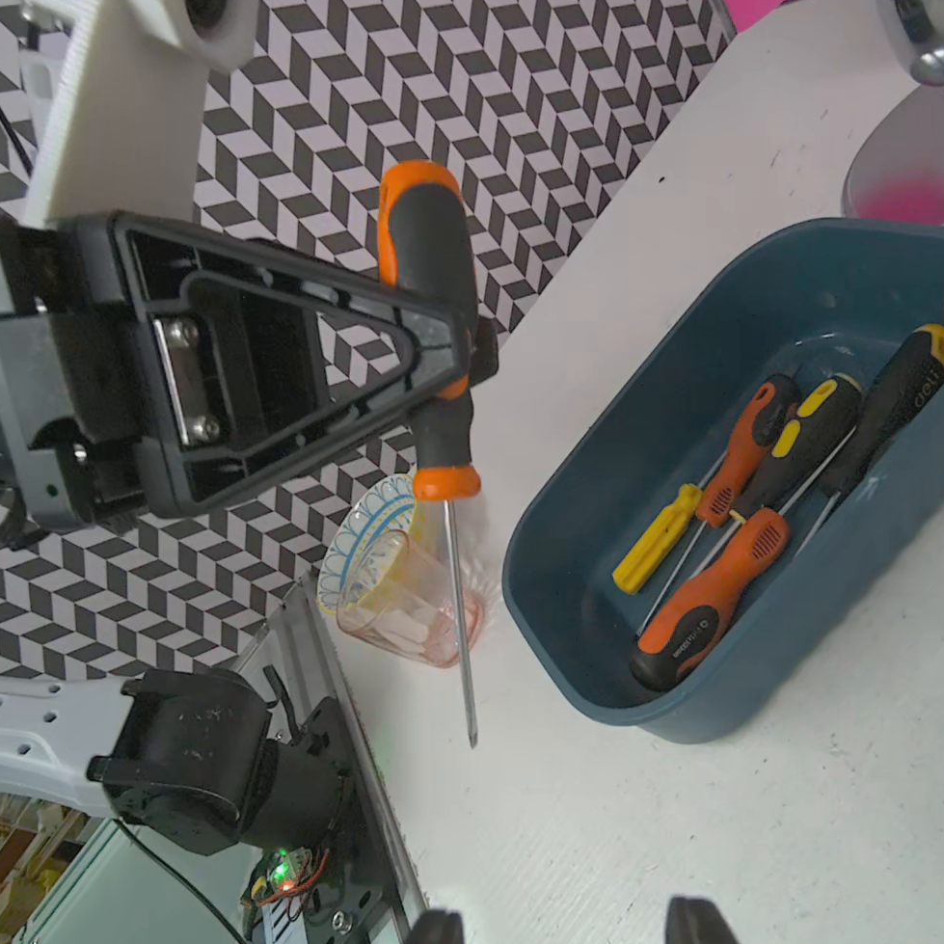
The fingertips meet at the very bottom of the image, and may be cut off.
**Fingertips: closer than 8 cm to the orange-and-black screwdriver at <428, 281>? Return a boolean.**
False

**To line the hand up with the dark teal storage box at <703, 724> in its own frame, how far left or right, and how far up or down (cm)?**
Right: 7.0 cm and down: 9.0 cm.

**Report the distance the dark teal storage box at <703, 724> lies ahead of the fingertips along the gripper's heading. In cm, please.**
14.8 cm.

